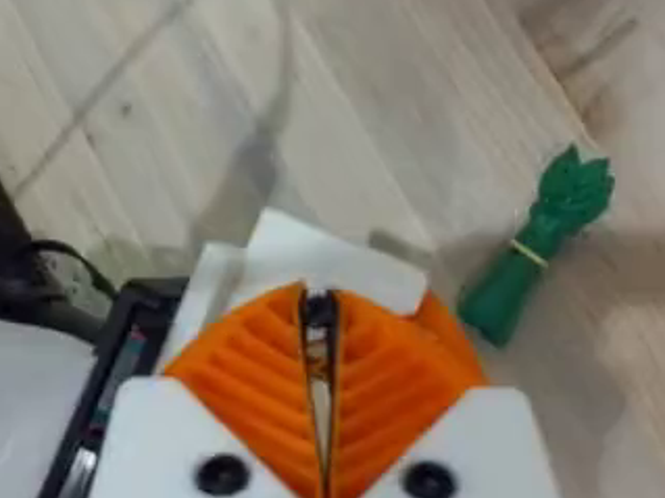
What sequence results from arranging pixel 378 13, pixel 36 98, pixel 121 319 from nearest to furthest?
pixel 121 319 < pixel 378 13 < pixel 36 98

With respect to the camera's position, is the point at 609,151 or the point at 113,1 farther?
the point at 113,1

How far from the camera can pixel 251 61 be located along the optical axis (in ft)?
1.34

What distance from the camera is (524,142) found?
1.254 feet

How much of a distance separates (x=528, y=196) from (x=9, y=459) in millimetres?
272

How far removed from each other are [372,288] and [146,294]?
6.3 cm

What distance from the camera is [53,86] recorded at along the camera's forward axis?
0.43 meters

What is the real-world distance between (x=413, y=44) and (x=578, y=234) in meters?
0.13

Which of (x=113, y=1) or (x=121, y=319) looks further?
(x=113, y=1)

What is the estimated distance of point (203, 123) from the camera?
0.41m

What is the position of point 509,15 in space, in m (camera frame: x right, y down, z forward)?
(0.087, -0.116, 0.384)

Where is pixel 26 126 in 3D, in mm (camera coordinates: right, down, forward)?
(-177, -71, 436)

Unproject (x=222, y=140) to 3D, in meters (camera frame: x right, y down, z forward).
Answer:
(-0.060, -0.059, 0.413)

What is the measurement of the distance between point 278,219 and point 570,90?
0.22m

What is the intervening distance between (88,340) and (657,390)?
10.72 inches

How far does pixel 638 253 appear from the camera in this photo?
0.37 meters

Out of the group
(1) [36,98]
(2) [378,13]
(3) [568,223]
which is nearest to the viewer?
(3) [568,223]

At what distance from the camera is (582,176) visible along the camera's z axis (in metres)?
0.35

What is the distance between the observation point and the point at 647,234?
371 millimetres

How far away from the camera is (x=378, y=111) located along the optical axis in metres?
0.40

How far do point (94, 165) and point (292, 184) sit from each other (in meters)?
0.12

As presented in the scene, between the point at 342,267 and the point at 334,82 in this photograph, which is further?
the point at 334,82

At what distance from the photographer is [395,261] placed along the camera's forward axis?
22.3 cm
